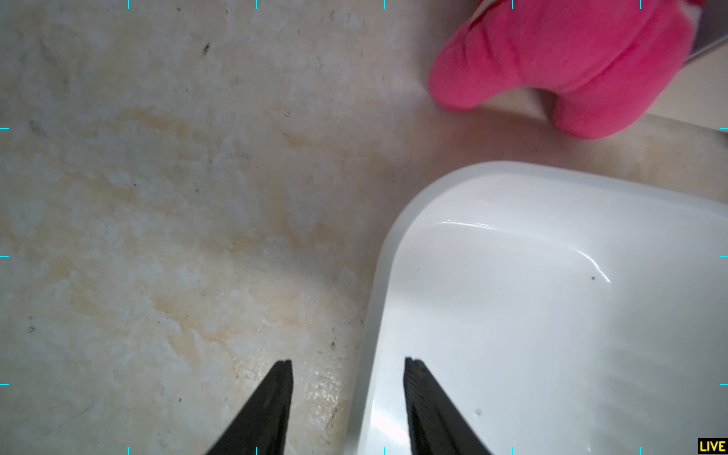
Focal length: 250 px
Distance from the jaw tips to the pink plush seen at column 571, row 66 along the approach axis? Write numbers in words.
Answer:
sixty-three millimetres
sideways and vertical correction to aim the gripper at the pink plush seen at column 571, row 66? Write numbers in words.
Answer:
ninety-two millimetres to the right, then ninety-seven millimetres up
